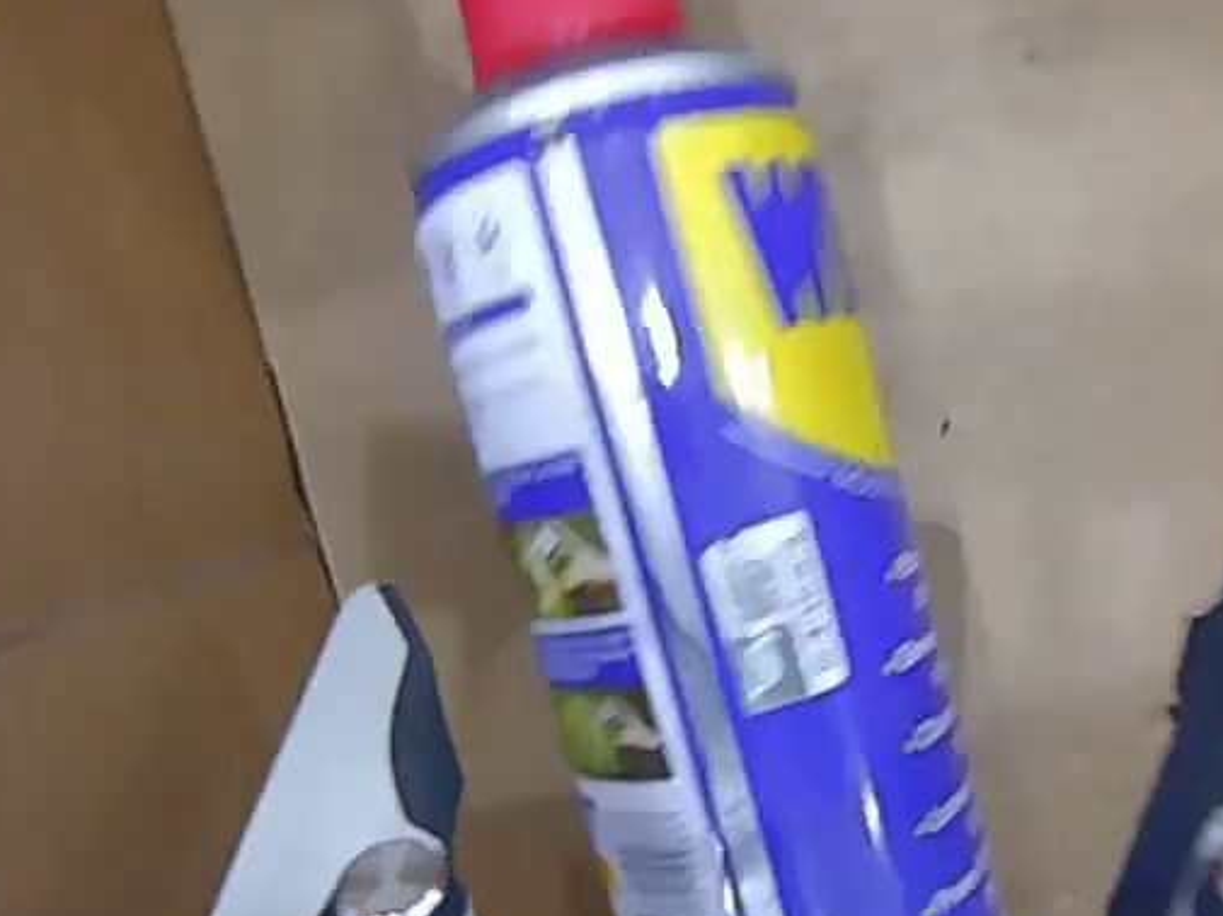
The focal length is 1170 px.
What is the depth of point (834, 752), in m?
0.161
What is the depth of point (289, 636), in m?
0.208
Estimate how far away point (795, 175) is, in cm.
16.0
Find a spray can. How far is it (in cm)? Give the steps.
Location: (642, 294)
Endpoints: (512, 546), (887, 440)
Apparent span = √((887 − 512)² + (546 − 440)²) = 390 px
Physical span ≈ 5.5 cm
Distance from the camera = focal length × physical span / apparent span = 1170 × 5.5 / 390 = 16.5 cm
